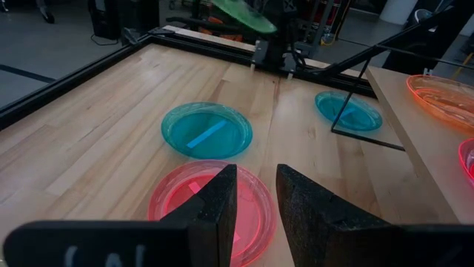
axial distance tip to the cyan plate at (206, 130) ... 30.4 cm
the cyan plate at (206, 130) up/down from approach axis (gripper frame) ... 8.0 cm down
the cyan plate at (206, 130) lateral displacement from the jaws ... 6.8 cm to the left
